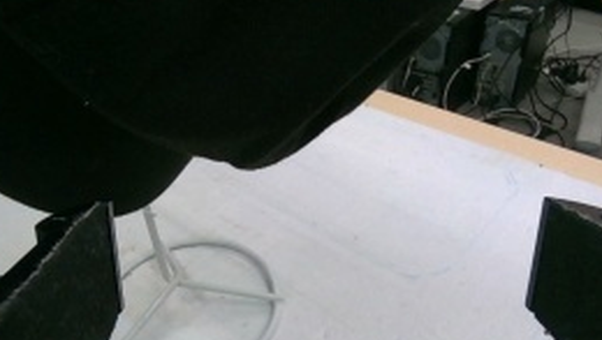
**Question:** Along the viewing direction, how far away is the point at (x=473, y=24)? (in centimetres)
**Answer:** 175.2 cm.

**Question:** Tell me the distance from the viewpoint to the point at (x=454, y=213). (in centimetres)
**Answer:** 40.7 cm.

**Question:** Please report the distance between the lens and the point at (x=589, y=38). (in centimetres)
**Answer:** 244.4 cm.

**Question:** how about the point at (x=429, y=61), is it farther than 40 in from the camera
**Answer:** Yes.

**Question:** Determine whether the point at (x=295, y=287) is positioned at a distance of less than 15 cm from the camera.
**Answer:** No.

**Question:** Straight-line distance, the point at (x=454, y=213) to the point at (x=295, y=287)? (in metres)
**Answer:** 0.145 m.

